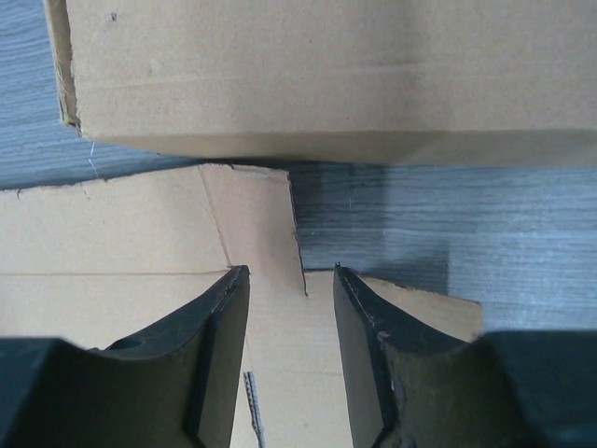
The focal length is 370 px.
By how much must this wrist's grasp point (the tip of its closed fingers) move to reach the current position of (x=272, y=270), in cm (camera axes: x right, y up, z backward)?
(-0.8, -0.4, -4.0)

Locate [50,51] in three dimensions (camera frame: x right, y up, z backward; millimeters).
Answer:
(-135, 98, -201)

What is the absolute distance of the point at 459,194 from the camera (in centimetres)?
15.6

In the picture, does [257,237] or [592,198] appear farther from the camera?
[257,237]

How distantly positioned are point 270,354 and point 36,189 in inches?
6.98

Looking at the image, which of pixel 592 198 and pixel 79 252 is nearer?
pixel 592 198

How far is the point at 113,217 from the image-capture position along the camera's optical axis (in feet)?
0.70

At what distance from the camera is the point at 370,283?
16.9 cm

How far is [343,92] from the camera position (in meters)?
0.10

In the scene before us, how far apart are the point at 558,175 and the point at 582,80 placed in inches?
2.78

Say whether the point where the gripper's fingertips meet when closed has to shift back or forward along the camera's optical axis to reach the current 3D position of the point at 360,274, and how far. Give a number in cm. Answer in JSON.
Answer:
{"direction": "forward", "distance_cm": 2.7}

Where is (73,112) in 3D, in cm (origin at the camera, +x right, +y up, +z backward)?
(-7.9, 4.2, -13.1)

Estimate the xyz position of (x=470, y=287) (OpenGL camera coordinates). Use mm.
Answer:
(79, -27, -163)

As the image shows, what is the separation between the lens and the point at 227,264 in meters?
0.20

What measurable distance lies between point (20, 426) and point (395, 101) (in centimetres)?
9.8

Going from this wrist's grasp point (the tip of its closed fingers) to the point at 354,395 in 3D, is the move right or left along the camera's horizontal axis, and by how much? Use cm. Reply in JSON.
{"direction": "right", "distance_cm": 1.8}

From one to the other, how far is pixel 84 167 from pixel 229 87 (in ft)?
0.48

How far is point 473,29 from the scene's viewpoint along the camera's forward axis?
8.9cm

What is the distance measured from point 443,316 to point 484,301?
2.8cm

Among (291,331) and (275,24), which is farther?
(291,331)

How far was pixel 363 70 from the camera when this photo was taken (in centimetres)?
9.8

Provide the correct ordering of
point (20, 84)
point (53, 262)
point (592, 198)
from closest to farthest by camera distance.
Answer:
point (592, 198)
point (20, 84)
point (53, 262)

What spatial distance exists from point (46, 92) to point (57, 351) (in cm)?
22.8

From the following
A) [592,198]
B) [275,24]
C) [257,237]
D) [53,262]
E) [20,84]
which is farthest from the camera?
[53,262]

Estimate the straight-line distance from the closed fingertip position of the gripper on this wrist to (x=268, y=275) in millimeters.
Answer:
45

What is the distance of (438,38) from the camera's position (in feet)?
0.30

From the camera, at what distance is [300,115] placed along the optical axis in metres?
0.11
